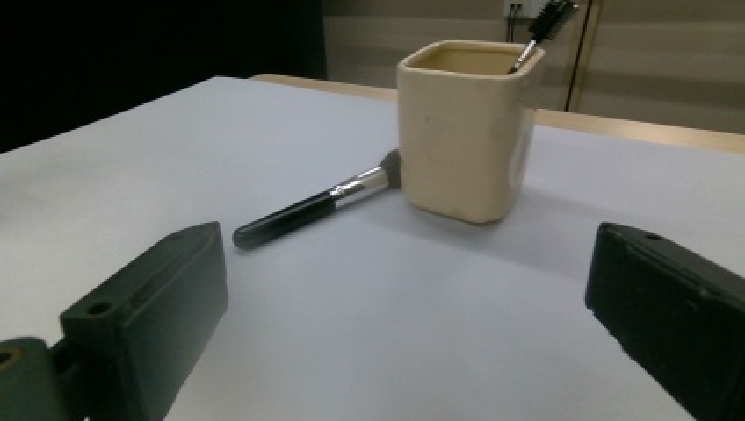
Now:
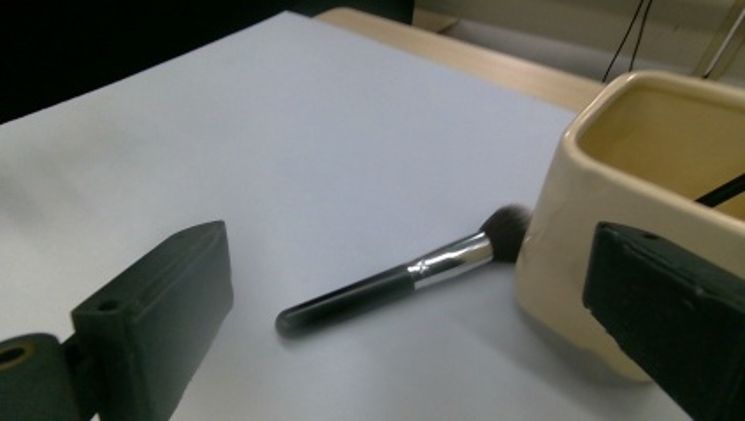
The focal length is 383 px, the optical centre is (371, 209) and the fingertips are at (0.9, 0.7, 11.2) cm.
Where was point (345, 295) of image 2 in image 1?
[283, 214]
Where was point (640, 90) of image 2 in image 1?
[446, 51]
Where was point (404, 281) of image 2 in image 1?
[327, 202]
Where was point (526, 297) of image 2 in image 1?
[413, 196]
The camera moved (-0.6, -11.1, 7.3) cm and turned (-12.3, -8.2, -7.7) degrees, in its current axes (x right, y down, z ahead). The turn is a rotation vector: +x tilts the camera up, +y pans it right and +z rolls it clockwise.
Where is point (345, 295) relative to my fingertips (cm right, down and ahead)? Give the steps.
Match in image 1: (283, 214)
Lens distortion: small
Corrected for the turn = (283, 214) rotated by (12.3, 8.2, 7.7) degrees = (344, 123)
Shift in y = 123 - 295 = -172 px
Pixels from centre = 123 - 209 = -86 px
Depth = (focal length * move down - pixels from centre * move ahead) / shift = (383 * (-11.1) - (-86) * 7.3) / (-172) = (-4251.3 - (-627.8)) / (-172) = -3623.5 / (-172) = 21.1 cm
Right of the camera = (x - centre x) * depth / focal length = (345 - 371) * 21.1 / 383 = -1.4 cm
Down from the camera = (y - centre y) * depth / focal length = (295 - 209) * 21.1 / 383 = 4.7 cm
Offset = (right, down, depth) - fingertips = (-1.4, 4.7, 21.1) - (0.9, 0.7, 11.2) = (-2.3, 4.0, 9.9) cm
Between the fingers? no
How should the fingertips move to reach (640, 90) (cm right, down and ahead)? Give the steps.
Match in image 1: (446, 51)
Lens distortion: small
Corrected for the turn = (446, 51) rotated by (12.3, 8.2, 7.7) degrees = (549, -49)
Shift in y = -49 - 90 = -139 px
Pixels from centre = -49 - 209 = -258 px
Depth = (focal length * move down - pixels from centre * move ahead) / shift = (383 * (-11.1) - (-258) * 7.3) / (-139) = (-4251.3 - (-1883.4)) / (-139) = -2367.9 / (-139) = 17.0 cm
Right of the camera = (x - centre x) * depth / focal length = (640 - 371) * 17.0 / 383 = 11.9 cm
Down from the camera = (y - centre y) * depth / focal length = (90 - 209) * 17.0 / 383 = -5.3 cm
Offset = (right, down, depth) - fingertips = (11.9, -5.3, 17.0) - (0.9, 0.7, 11.2) = (11.0, -6.0, 5.8) cm
Between the fingers? no
